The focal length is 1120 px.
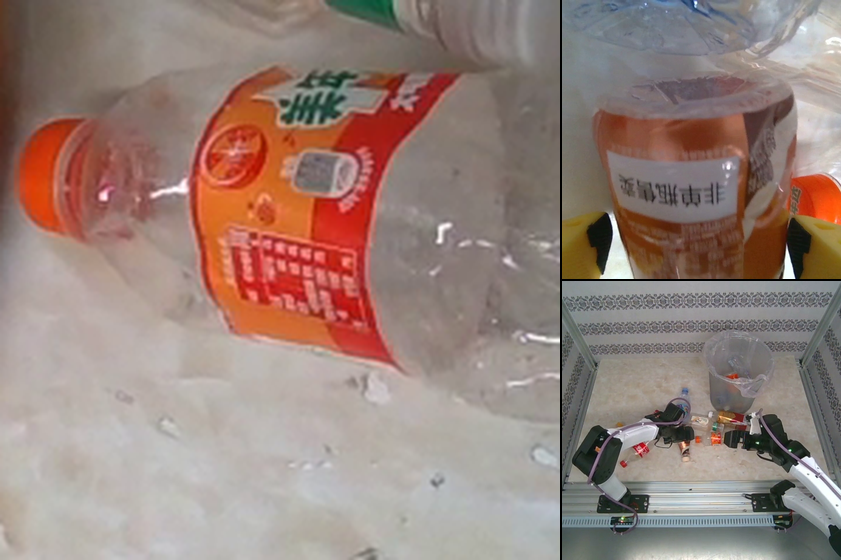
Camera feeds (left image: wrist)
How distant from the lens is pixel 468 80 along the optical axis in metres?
0.214

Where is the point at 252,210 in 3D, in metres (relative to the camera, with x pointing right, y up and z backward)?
(-0.006, 0.013, -0.212)

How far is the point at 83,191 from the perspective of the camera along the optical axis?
25.7cm

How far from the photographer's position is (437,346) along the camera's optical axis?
0.198 metres

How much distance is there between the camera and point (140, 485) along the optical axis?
0.922 feet

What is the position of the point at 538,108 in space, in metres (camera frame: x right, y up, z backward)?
(0.043, 0.030, -0.203)

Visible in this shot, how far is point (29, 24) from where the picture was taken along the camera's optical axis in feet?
1.064

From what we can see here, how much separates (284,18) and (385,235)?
0.090 meters

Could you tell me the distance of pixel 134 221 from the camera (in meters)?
0.239

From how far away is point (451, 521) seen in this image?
9.62 inches

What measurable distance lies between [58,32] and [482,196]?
17.1cm

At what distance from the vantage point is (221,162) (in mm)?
218

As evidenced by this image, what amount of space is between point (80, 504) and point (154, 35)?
127 millimetres

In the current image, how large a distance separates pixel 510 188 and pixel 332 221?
0.030 metres

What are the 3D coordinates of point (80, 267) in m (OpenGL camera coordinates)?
(-0.055, 0.003, -0.301)

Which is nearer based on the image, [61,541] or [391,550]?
[391,550]

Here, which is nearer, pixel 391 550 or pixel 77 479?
pixel 391 550

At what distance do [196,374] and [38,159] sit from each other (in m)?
0.066

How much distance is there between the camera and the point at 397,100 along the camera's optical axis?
0.211 m

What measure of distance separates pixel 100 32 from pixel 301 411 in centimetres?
12.3
